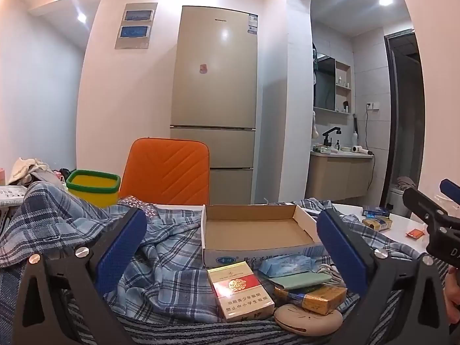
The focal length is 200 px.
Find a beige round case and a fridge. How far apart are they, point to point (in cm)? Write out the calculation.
Beige round case: at (286, 314), depth ≈ 16.0 cm
Fridge: at (214, 107), depth ≈ 118.0 cm
Difference in the image plane ≈ 46.7 cm
Depth difference = 118.0 − 16.0 = 102.0 cm
Total distance = √(difference in the image plane² + depth difference²) = √(46.7² + 102.0²) = 112.2 cm
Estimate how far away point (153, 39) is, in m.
1.484
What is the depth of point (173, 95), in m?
1.117
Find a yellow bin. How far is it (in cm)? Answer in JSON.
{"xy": [97, 188], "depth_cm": 37.2}
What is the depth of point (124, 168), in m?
1.566
